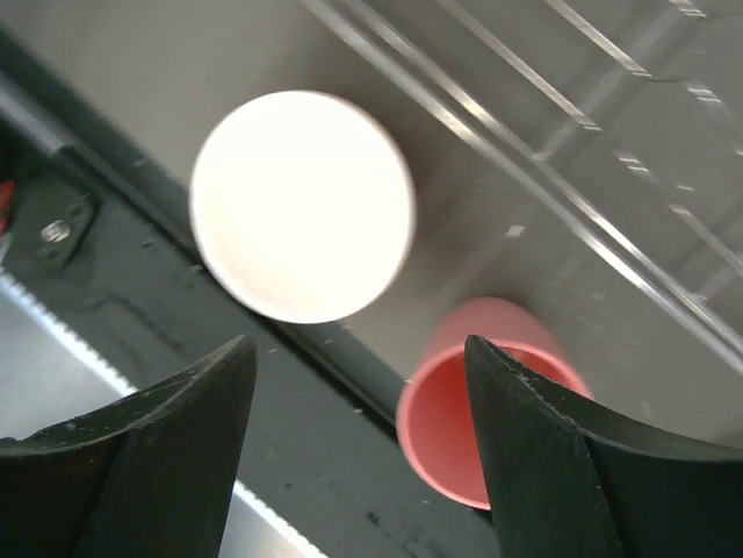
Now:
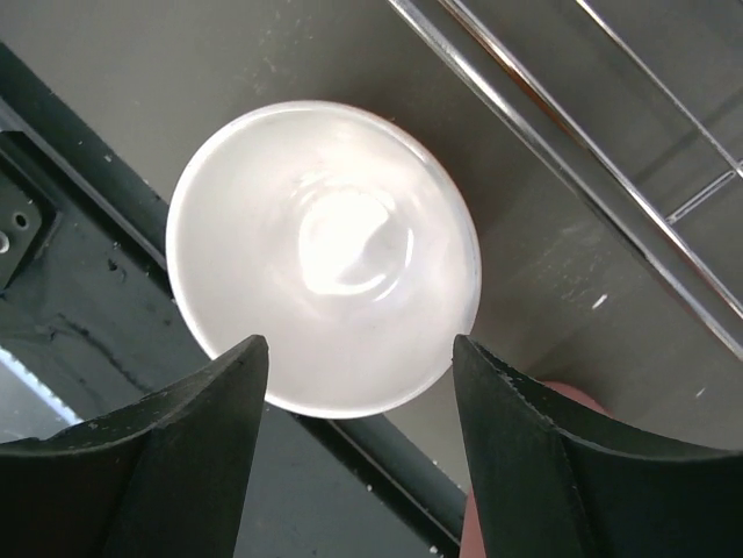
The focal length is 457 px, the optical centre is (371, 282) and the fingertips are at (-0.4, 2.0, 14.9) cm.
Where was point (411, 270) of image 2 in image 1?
[369, 213]
